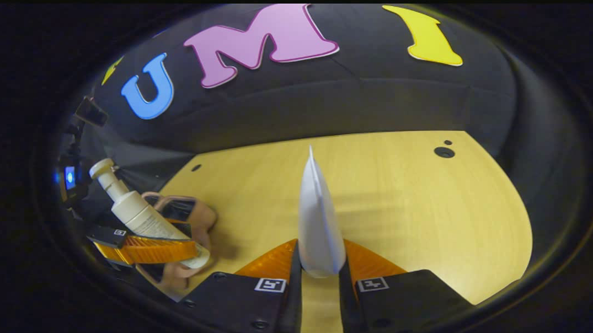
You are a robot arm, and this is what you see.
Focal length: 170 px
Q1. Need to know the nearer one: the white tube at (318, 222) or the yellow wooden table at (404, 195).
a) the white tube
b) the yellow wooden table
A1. a

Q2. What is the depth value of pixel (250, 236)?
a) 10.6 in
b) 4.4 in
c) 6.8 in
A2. a

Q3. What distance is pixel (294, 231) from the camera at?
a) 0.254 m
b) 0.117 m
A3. a

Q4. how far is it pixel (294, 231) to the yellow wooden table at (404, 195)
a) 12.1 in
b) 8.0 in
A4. b

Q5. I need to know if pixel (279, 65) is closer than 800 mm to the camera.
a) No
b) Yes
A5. b

